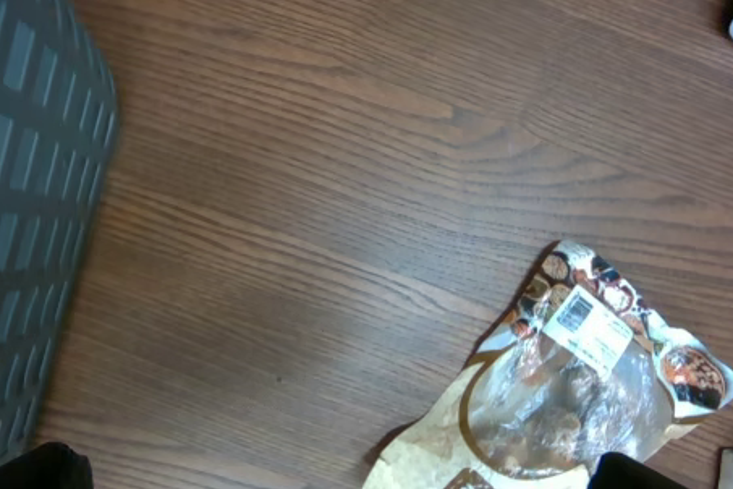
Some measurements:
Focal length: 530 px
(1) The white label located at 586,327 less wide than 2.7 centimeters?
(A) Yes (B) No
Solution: (B) No
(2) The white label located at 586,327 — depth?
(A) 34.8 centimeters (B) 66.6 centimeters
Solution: (A) 34.8 centimeters
